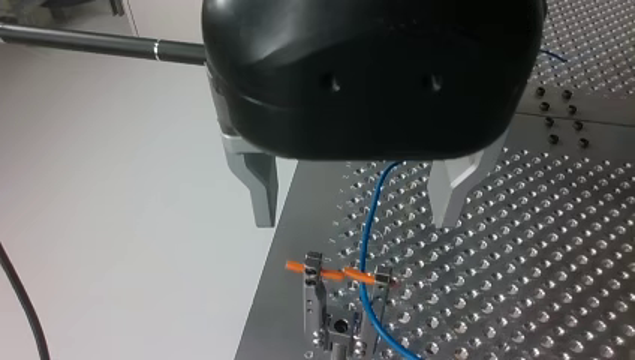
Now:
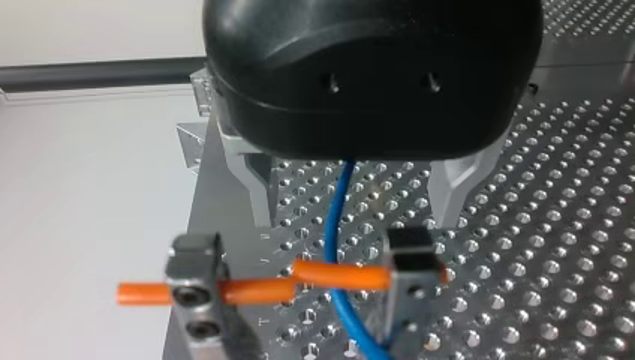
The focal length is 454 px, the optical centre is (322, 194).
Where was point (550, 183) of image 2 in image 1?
[565, 230]
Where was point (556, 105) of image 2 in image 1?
[599, 163]
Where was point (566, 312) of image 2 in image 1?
[536, 327]
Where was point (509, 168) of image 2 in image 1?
[537, 210]
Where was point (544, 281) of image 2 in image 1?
[529, 302]
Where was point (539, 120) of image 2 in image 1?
[579, 174]
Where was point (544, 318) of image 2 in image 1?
[518, 327]
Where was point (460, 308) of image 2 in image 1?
[460, 306]
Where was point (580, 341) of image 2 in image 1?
[538, 348]
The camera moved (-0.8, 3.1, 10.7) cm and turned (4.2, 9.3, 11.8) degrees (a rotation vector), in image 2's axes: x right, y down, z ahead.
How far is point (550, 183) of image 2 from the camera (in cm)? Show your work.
Same point in image 1: (565, 230)
Lens distortion: small
With the camera's turn undone = (565, 230) rotated by (-4.2, -9.3, -11.8) degrees = (484, 220)
Parallax in x = 484 - 550 = -66 px
Pixels from centre = 484 - 322 = 162 px
Depth = (focal length × move right - pixels from centre × move ahead) / parallax = (454 × (-0.8) - 162 × 10.7) / (-66) = (-363.2 - 1733.4) / (-66) = -2096.6 / (-66) = 31.8 cm
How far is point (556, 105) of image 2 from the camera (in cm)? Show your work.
Same point in image 1: (599, 163)
Lens distortion: small
With the camera's turn undone = (599, 163) rotated by (-4.2, -9.3, -11.8) degrees = (498, 153)
Parallax in x = 498 - 556 = -58 px
Pixels from centre = 498 - 322 = 176 px
Depth = (focal length × move right - pixels from centre × move ahead) / parallax = (454 × (-0.8) - 176 × 10.7) / (-58) = (-363.2 - 1883.2) / (-58) = -2246.4 / (-58) = 38.7 cm
